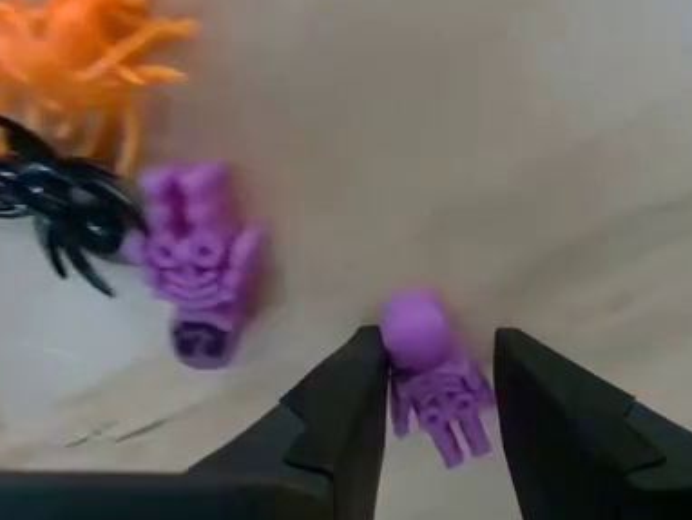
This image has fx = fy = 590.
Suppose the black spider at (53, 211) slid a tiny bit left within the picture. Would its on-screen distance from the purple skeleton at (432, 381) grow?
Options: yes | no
yes
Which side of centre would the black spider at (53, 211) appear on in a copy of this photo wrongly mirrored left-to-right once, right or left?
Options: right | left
right
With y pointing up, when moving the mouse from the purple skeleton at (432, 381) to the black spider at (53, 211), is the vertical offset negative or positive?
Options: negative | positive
positive
